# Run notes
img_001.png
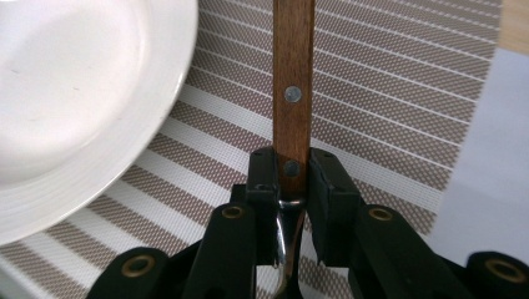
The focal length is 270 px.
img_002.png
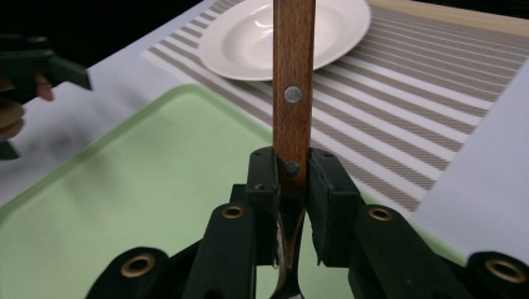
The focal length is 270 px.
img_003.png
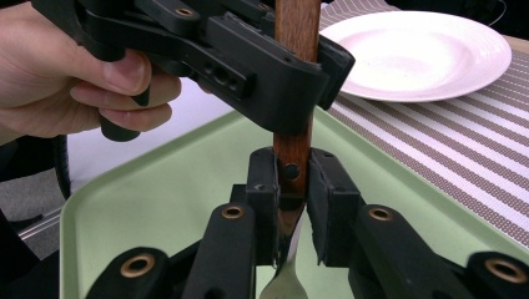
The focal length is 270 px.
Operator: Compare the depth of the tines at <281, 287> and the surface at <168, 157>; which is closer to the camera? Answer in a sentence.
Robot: From the camera's viewpoint, the closer of the tines at <281, 287> and the surface at <168, 157> is the tines at <281, 287>.
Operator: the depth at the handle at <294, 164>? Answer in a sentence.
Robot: The handle at <294, 164> has a depth from the camera of 85 millimetres.
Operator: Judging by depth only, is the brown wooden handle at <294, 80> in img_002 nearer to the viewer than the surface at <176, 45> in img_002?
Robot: yes
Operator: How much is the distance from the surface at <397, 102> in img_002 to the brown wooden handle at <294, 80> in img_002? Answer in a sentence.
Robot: Between the surface at <397, 102> in img_002 and the brown wooden handle at <294, 80> in img_002, the distance is 219 millimetres.
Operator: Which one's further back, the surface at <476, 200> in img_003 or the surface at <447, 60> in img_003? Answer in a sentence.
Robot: From the camera's viewpoint, the farther of the surface at <476, 200> in img_003 and the surface at <447, 60> in img_003 is the surface at <447, 60> in img_003.
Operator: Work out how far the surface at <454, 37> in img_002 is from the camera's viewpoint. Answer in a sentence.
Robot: From where the picture was taken, the surface at <454, 37> in img_002 is about 306 millimetres away.
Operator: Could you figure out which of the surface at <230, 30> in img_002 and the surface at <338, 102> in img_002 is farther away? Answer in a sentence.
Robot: Of the surface at <230, 30> in img_002 and the surface at <338, 102> in img_002, the one farther from the camera is the surface at <230, 30> in img_002.
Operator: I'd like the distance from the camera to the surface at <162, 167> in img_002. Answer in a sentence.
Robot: The surface at <162, 167> in img_002 has a depth from the camera of 276 millimetres.
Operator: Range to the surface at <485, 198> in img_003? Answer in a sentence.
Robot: The camera's distance to the surface at <485, 198> in img_003 comes out to 204 millimetres.
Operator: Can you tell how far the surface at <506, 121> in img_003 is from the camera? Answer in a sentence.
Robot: Seen from the camera, the surface at <506, 121> in img_003 lies at a depth of 253 millimetres.
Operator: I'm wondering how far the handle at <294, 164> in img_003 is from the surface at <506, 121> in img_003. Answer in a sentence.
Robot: From the surface at <506, 121> in img_003 to the handle at <294, 164> in img_003 it is 278 millimetres.
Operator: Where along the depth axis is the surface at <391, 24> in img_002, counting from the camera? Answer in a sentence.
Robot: From where the picture was taken, the surface at <391, 24> in img_002 is about 347 millimetres away.
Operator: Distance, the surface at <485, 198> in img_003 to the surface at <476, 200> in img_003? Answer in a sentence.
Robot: The 3D distance between the surface at <485, 198> in img_003 and the surface at <476, 200> in img_003 comes to 6 millimetres.
